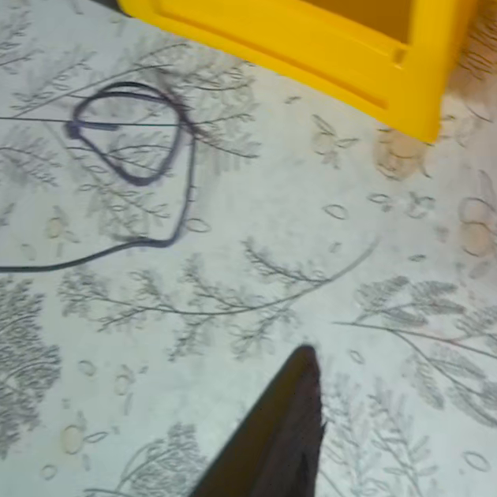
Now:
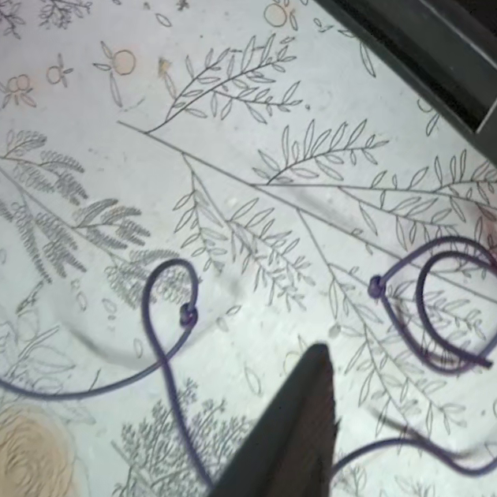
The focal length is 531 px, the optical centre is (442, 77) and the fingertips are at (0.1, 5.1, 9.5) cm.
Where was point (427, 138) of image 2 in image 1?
[119, 38]
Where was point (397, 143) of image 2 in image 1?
[100, 50]
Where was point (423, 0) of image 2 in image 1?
out of view
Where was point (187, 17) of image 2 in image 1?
out of view
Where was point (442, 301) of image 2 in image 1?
[143, 140]
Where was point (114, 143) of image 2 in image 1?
out of view
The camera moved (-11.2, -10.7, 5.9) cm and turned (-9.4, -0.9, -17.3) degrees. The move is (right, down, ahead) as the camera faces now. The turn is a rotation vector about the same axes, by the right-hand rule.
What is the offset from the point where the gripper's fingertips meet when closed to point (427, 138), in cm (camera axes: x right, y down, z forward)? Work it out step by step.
Match in image 1: (119, 38)
Lens distortion: small
Without the rotation = (119, 38) rotated by (9.4, 0.9, 17.3) degrees = (157, -147)
Shift in y = -147 - 138 = -285 px
Pixels from centre = -147 - 77 = -224 px
Depth = (focal length · move down - pixels from centre · move ahead) / shift = (531 · (-10.7) - (-224) · 5.9) / (-285) = (-5681.7 - (-1321.6)) / (-285) = -4360.1 / (-285) = 15.3 cm
Right of the camera ≈ -0.4 cm
Down from the camera ≈ 1.6 cm
From the fingertips = (right, down, depth) - fingertips = (-0.4, 1.6, 15.3) - (0.1, 5.1, 9.5) = (-0.5, -3.5, 5.8) cm
Is that point where the fingertips would close? no
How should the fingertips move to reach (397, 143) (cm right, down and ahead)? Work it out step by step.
Match in image 1: (100, 50)
Lens distortion: small
Without the rotation = (100, 50) rotated by (9.4, 0.9, 17.3) degrees = (136, -140)
Shift in y = -140 - 143 = -283 px
Pixels from centre = -140 - 77 = -217 px
Depth = (focal length · move down - pixels from centre · move ahead) / shift = (531 · (-10.7) - (-217) · 5.9) / (-283) = (-5681.7 - (-1280.3)) / (-283) = -4401.4 / (-283) = 15.6 cm
Right of the camera = (x - centre x) · depth / focal length = (397 - 442) · 15.6 / 531 = -1.3 cm
Down from the camera = (y - centre y) · depth / focal length = (143 - 77) · 15.6 / 531 = 1.9 cm
From the fingertips = (right, down, depth) - fingertips = (-1.3, 1.9, 15.6) - (0.1, 5.1, 9.5) = (-1.4, -3.2, 6.1) cm
Is that point where the fingertips would close? no
